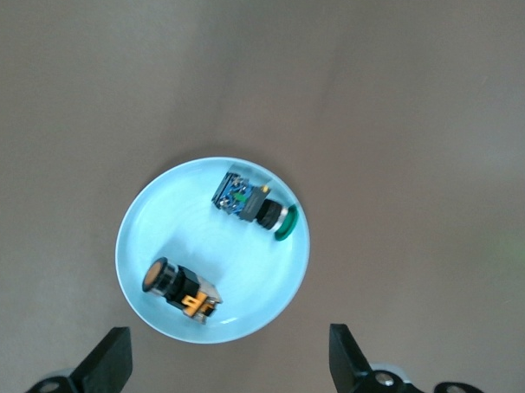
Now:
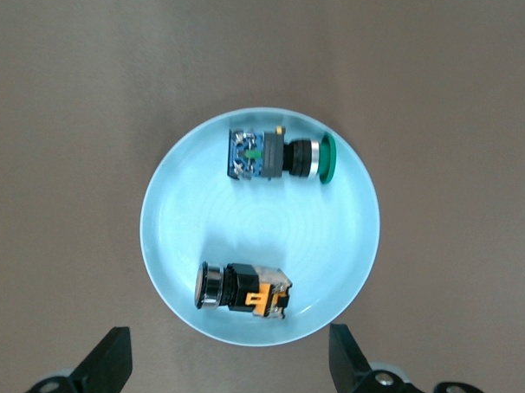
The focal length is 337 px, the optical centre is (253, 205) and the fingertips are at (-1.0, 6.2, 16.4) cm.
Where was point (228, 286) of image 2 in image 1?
[176, 284]
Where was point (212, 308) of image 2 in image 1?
[154, 295]
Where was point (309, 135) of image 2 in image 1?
[282, 201]
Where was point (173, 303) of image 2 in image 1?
[123, 278]
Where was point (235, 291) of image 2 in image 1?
[179, 290]
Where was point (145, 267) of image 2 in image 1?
[116, 241]
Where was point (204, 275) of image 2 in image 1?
[163, 269]
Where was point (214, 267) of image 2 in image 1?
[171, 266]
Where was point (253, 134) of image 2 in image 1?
[247, 183]
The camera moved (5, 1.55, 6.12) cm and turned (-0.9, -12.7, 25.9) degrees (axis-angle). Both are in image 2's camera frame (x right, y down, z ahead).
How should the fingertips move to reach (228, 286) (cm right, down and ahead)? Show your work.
Same point in image 1: (176, 284)
Lens distortion: small
With the camera's turn undone = (176, 284) rotated by (0.9, 12.7, -25.9) degrees = (290, 286)
Disparity in x = 290 - 228 = 62 px
Pixels from centre = 290 - 253 = 37 px
Depth = (focal length · move right - pixels from centre · move ahead) / disparity = (337 · 5 - 37 · 6.12) / 62 = (1685 - 226.44) / 62 = 1458.56 / 62 = 23.5 cm
Right of the camera = (x - centre x) · depth / focal length = (228 - 253) · 23.5 / 337 = -1.7 cm
Down from the camera = (y - centre y) · depth / focal length = (286 - 205) · 23.5 / 337 = 5.6 cm
From the fingertips = (right, down, depth) - fingertips = (-1.7, 5.6, 23.5) - (-1.0, 6.2, 16.4) = (-0.7, -0.6, 7.1) cm
Between the fingers? no
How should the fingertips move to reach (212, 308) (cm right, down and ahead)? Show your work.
Same point in image 1: (154, 295)
Lens distortion: small
With the camera's turn undone = (154, 295) rotated by (0.9, 12.7, -25.9) degrees = (275, 304)
Disparity in x = 275 - 212 = 63 px
Pixels from centre = 275 - 253 = 22 px
Depth = (focal length · move right - pixels from centre · move ahead) / disparity = (337 · 5 - 22 · 6.12) / 63 = (1685 - 134.64) / 63 = 1550.36 / 63 = 24.6 cm
Right of the camera = (x - centre x) · depth / focal length = (212 - 253) · 24.6 / 337 = -3.0 cm
Down from the camera = (y - centre y) · depth / focal length = (308 - 205) · 24.6 / 337 = 7.5 cm
From the fingertips = (right, down, depth) - fingertips = (-3.0, 7.5, 24.6) - (-1.0, 6.2, 16.4) = (-2.0, 1.3, 8.2) cm
Between the fingers? no
